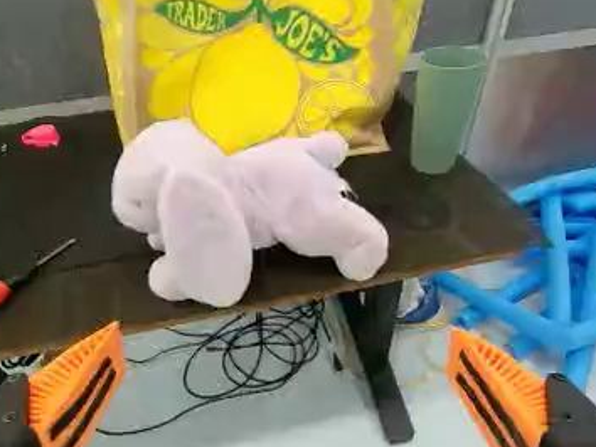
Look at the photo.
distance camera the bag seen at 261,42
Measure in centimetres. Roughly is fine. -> 62 cm.
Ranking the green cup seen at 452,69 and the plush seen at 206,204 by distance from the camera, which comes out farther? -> The green cup.
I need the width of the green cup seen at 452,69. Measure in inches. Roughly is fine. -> 3 in.
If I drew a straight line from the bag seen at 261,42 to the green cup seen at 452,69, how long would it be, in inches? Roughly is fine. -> 11 in.
